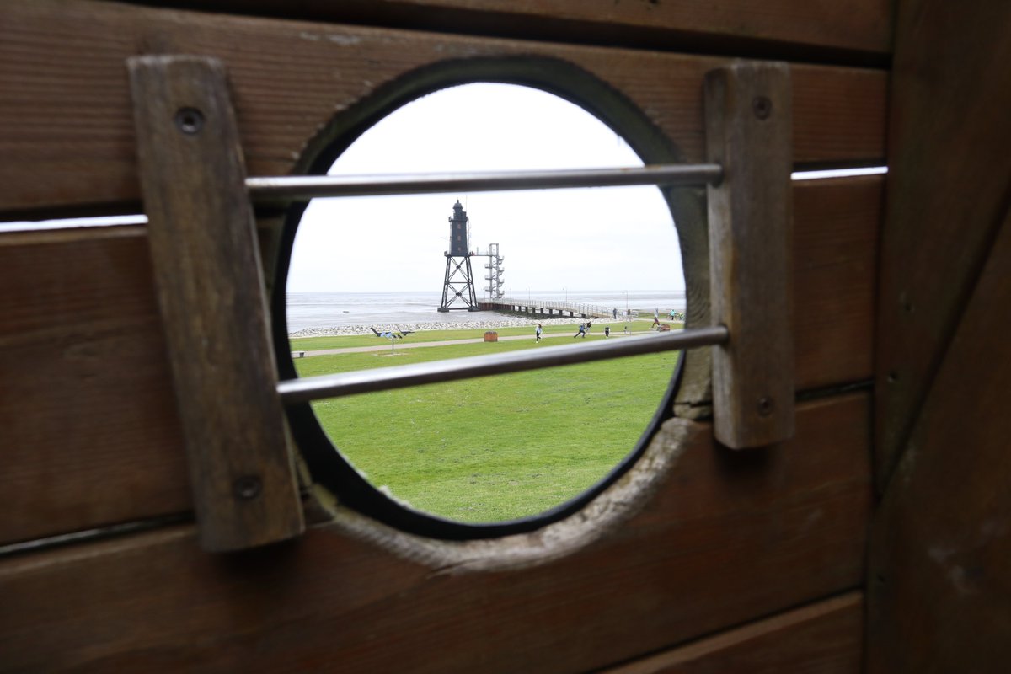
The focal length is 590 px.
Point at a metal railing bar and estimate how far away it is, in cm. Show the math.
Position in the image: (480, 180)
Opposite edges: (249, 188), (719, 172)
Span in the image = √((719 − 249)² + (188 − 172)²) = 470 px
Real span ≈ 38.6 cm
Depth = focal length × real span ÷ span in the image = 590 × 38.6 ÷ 470 = 48.5 cm
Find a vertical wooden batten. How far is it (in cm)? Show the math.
Position in the image: (212, 302)
Opposite edges: (172, 56), (253, 545)
Span in the image = √((253 − 172)² + (545 − 56)²) = 496 px
Real span ≈ 35.6 cm
Depth = focal length × real span ÷ span in the image = 590 × 35.6 ÷ 496 = 42.3 cm
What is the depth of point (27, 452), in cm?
43.2
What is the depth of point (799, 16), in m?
0.610
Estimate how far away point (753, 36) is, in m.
0.596
